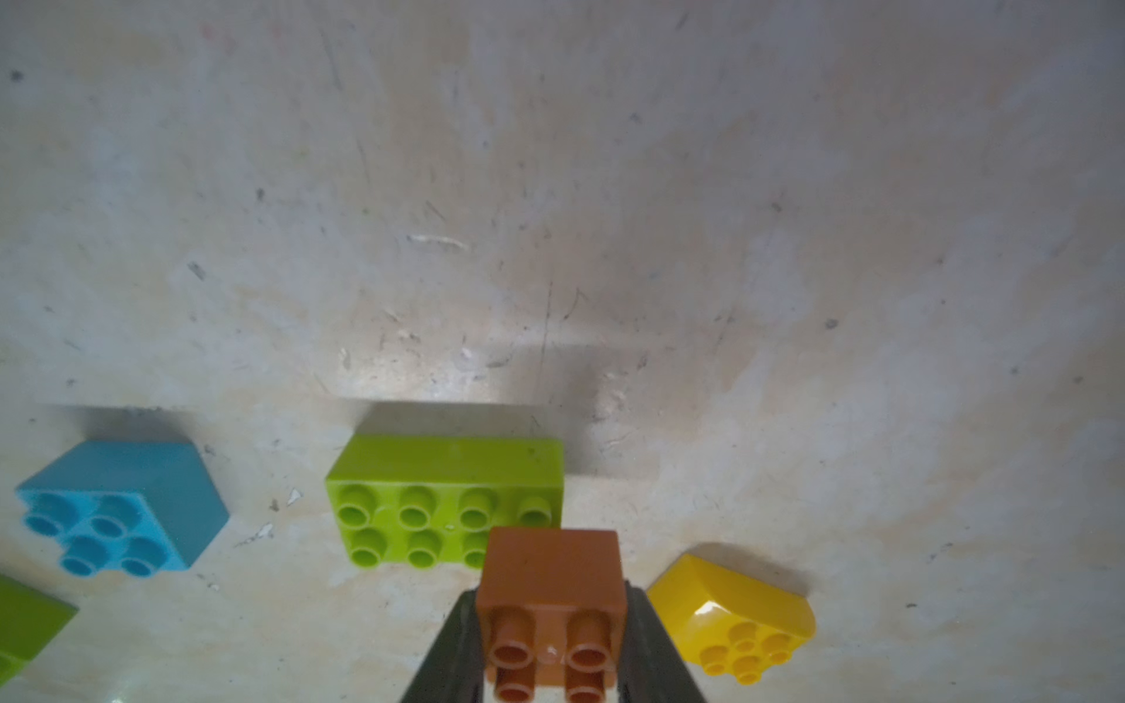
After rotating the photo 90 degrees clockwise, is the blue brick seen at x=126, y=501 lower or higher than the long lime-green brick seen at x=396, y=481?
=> higher
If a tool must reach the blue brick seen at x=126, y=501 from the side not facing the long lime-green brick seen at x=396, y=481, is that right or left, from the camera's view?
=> left
